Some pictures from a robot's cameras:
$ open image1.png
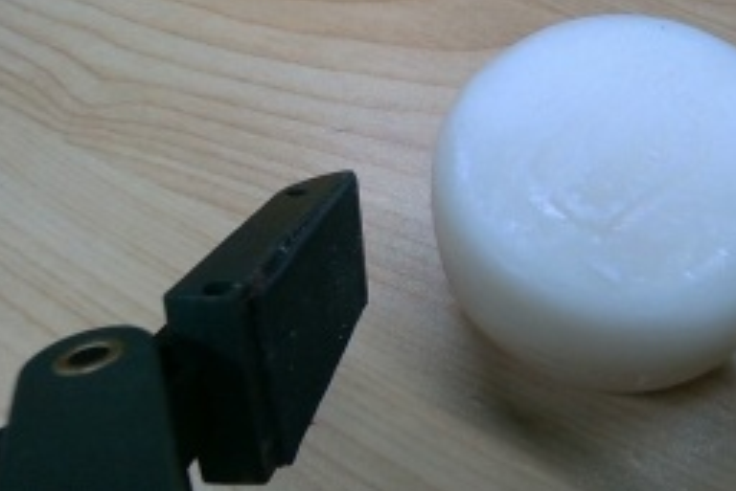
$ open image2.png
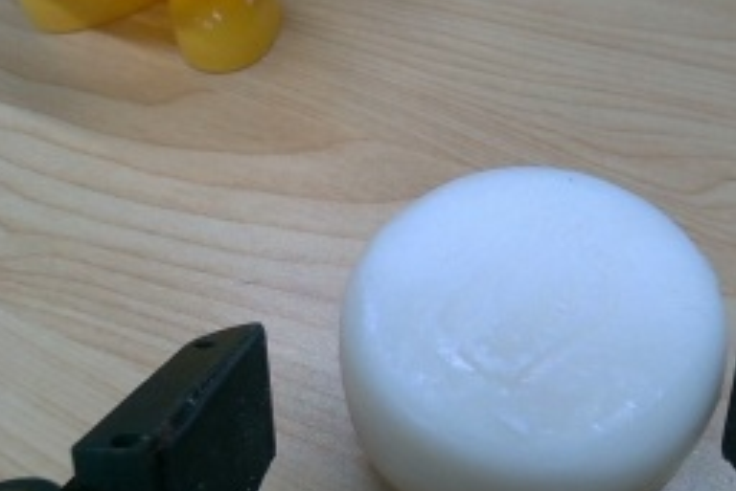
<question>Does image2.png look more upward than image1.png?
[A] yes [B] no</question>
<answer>[A]</answer>
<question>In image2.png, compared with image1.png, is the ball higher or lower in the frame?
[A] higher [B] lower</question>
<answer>[B]</answer>
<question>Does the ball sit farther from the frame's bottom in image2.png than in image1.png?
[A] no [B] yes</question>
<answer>[A]</answer>
